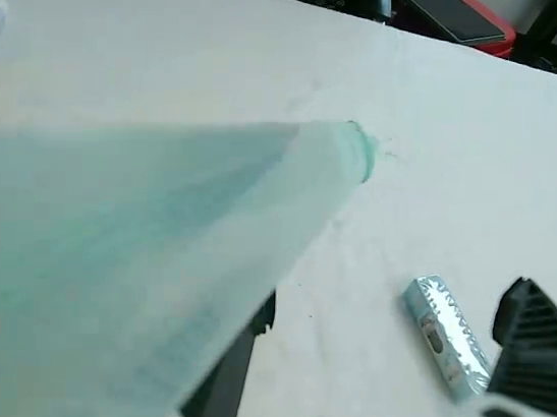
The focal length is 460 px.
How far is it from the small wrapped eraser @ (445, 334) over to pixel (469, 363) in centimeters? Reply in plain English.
1.6 cm
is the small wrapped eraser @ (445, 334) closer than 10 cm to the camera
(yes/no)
No
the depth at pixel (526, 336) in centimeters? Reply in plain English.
Its depth is about 7.6 cm.
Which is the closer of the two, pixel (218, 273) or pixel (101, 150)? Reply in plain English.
Pixel (218, 273), it seems.
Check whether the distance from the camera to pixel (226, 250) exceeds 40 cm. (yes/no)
No
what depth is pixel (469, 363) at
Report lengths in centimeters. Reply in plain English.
The depth is 19.9 cm.
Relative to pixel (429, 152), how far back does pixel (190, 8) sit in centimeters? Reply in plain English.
Depth difference is 4.7 cm.
